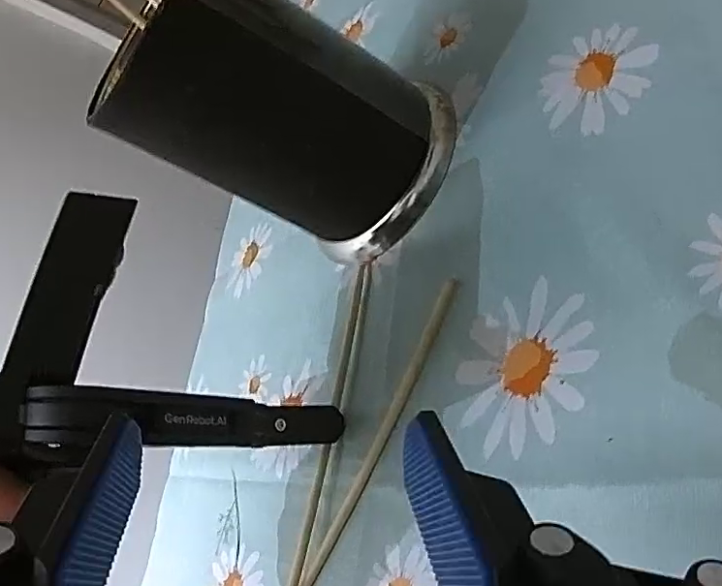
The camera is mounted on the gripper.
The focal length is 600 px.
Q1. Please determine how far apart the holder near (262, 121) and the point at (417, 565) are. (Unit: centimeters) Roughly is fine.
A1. about 20 cm

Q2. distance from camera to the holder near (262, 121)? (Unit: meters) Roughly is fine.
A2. about 0.26 m

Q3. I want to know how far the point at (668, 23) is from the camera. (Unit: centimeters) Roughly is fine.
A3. about 21 cm

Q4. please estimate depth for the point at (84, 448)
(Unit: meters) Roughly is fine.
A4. about 0.18 m

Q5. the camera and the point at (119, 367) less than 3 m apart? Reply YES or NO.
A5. YES

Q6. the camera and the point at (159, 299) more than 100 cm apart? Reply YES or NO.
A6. YES

